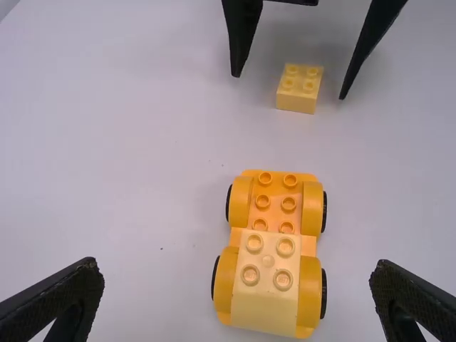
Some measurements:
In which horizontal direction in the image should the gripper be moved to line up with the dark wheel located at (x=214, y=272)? left
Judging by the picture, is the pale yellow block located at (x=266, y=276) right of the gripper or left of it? right
